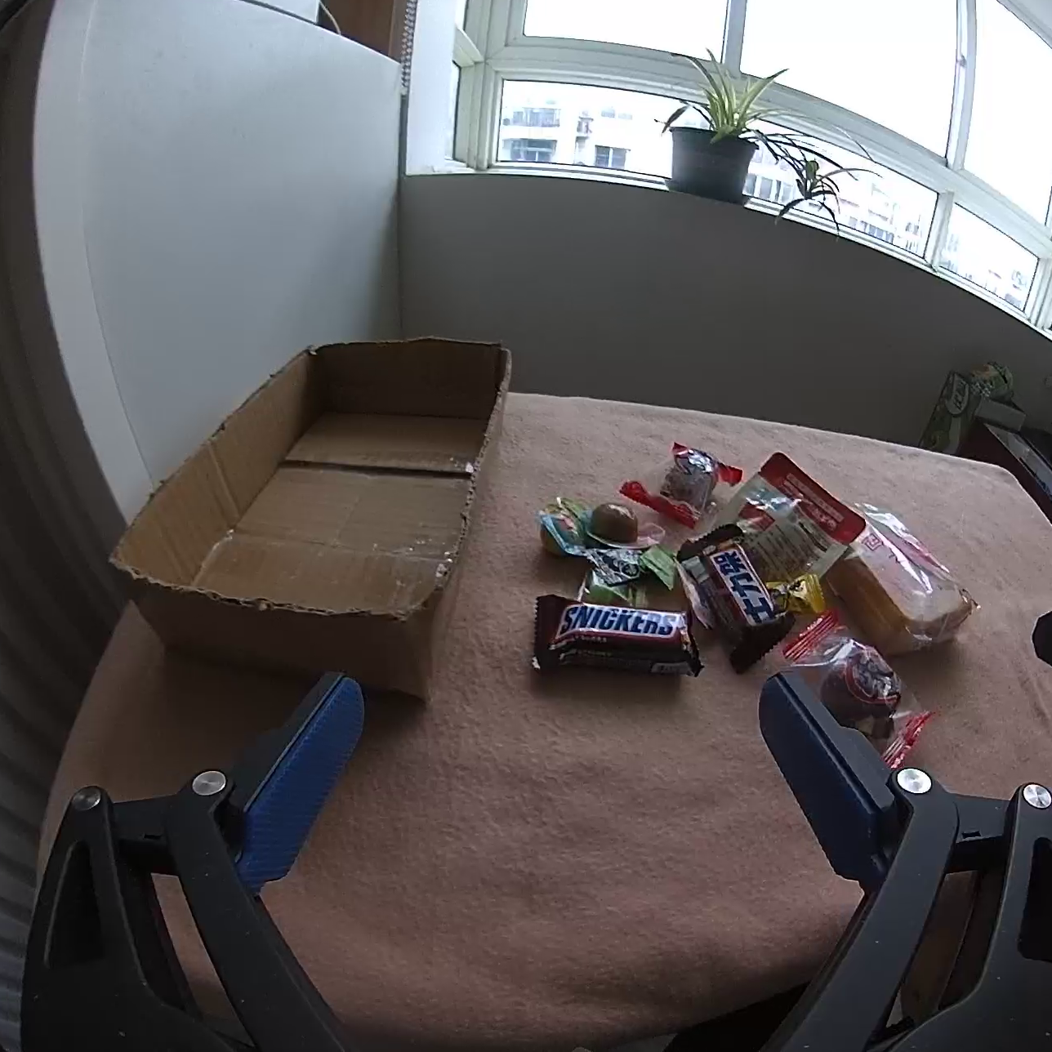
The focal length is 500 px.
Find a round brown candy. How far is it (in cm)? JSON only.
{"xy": [614, 522], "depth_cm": 29.5}
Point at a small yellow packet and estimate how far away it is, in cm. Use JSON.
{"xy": [796, 595], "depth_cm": 26.5}
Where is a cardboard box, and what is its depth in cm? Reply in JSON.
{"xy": [327, 514], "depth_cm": 29.1}
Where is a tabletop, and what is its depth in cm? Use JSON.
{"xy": [572, 808], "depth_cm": 17.7}
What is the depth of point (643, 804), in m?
0.180
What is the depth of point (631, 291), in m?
0.754
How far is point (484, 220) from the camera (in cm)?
67.1
